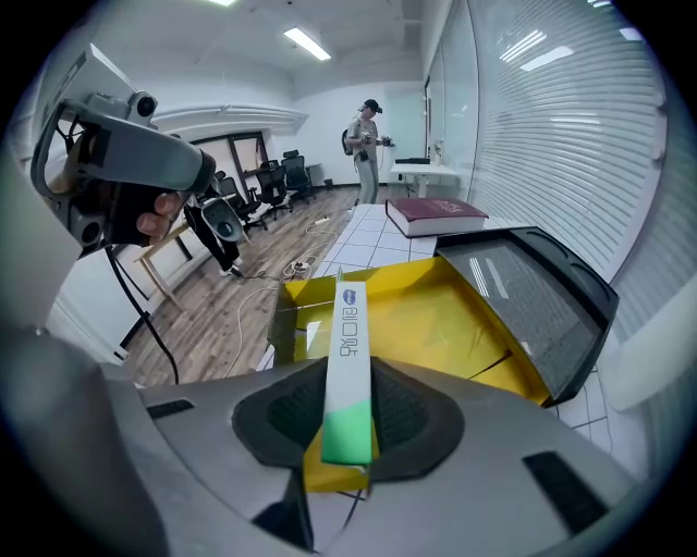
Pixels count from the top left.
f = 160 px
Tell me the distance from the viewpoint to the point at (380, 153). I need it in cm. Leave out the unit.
317.6
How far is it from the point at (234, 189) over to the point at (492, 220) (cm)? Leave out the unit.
330.3
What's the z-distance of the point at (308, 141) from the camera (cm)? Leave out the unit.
327.9
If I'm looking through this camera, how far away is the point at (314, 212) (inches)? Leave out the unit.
114.9
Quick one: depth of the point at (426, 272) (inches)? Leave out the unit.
8.4
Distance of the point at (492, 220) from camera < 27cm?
Nope.
